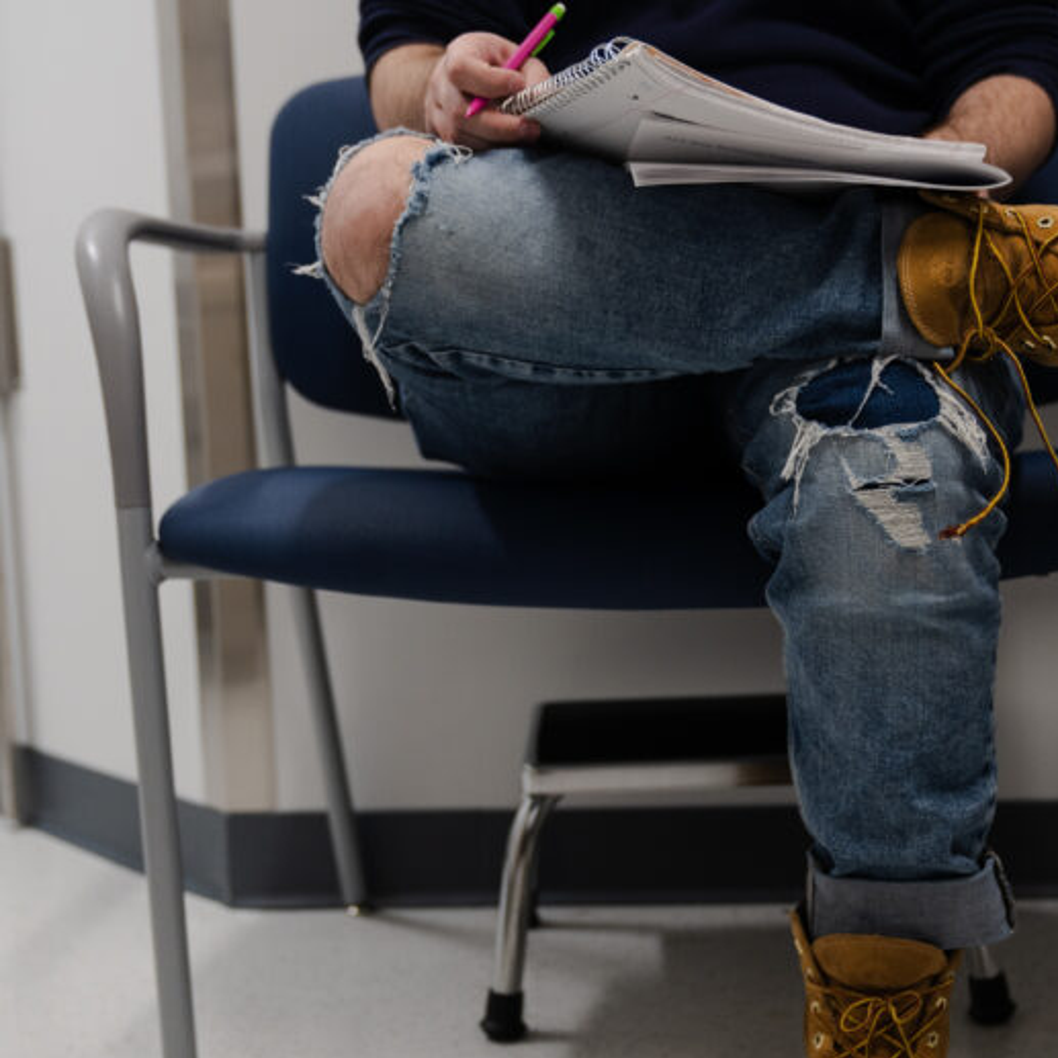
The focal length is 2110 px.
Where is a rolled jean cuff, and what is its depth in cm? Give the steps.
Location: (915, 907)
Edge pixels: (809, 905), (1011, 909)
Size in pixels = √((1011 - 809)² + (909 - 905)²) = 202 px
Actual size ≈ 13.1 cm
Depth = focal length · actual size / size in pixels = 2110 · 13.1 / 202 = 136.8 cm
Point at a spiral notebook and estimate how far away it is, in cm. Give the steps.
Location: (725, 131)
Edge pixels: (508, 99), (1007, 181)
Size in pixels = √((1007 - 508)² + (181 - 99)²) = 506 px
Actual size ≈ 31.0 cm
Depth = focal length · actual size / size in pixels = 2110 · 31.0 / 506 = 129.3 cm
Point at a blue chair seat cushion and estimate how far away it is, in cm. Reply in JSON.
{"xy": [627, 529], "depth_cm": 149.0}
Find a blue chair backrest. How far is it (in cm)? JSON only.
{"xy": [346, 117], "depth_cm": 183.6}
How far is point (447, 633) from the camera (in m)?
2.095
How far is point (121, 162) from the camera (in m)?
2.093
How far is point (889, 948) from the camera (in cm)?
137.0
